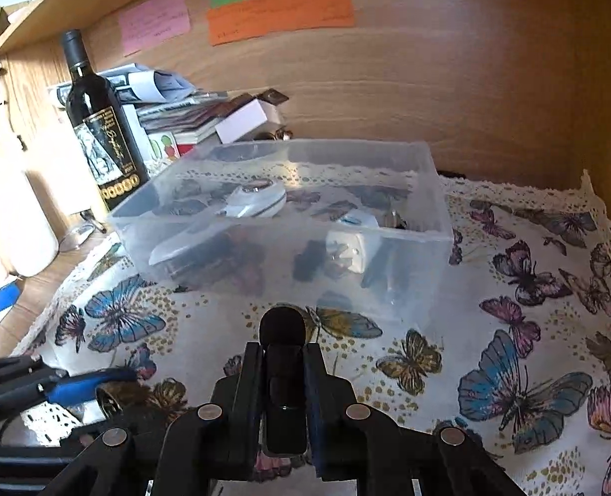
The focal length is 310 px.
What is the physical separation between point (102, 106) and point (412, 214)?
0.37m

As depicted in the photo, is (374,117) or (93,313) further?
(374,117)

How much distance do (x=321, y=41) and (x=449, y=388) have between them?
407 millimetres

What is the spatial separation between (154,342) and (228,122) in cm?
29.1

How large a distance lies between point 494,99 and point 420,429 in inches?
15.49

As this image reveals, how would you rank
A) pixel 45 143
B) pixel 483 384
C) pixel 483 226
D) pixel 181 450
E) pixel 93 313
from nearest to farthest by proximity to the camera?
1. pixel 181 450
2. pixel 483 384
3. pixel 93 313
4. pixel 483 226
5. pixel 45 143

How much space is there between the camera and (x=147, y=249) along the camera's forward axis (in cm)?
22.9

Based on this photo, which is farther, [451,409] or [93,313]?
[93,313]

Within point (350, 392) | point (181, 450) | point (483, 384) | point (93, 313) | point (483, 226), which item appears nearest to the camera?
point (181, 450)

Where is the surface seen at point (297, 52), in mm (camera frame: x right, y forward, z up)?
(-6, 360, 268)

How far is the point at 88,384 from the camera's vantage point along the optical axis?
13.0 centimetres

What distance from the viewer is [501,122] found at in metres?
0.33

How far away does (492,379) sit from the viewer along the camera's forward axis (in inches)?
6.02

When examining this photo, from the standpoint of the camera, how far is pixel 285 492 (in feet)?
0.38

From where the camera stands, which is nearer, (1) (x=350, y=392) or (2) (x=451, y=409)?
(1) (x=350, y=392)

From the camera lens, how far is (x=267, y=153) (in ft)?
1.06

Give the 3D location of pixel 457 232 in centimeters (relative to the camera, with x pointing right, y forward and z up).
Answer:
(14.8, 27.5, 1.8)

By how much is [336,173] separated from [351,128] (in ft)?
0.42

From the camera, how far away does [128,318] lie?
0.22m

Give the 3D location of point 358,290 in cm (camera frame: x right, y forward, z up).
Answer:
(3.5, 19.6, -2.7)

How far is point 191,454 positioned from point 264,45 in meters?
0.45

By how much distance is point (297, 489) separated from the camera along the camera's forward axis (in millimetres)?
117

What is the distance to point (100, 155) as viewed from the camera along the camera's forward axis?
0.30 m
